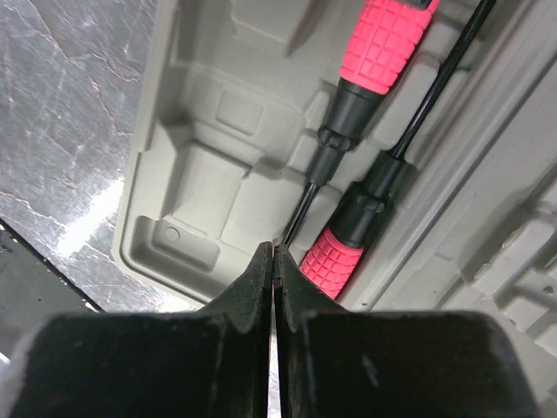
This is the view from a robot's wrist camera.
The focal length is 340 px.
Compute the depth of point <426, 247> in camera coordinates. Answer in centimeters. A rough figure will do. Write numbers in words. fourteen centimetres
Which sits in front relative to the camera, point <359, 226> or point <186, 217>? point <359, 226>
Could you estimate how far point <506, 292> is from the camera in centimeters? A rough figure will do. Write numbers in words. fifteen centimetres
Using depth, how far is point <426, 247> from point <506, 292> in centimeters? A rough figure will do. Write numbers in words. five centimetres
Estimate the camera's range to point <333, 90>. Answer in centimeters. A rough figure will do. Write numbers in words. fourteen centimetres
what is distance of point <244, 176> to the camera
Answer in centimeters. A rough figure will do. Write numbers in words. fifteen centimetres
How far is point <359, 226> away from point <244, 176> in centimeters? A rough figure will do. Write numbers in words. five centimetres
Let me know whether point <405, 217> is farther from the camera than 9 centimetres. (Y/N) Y
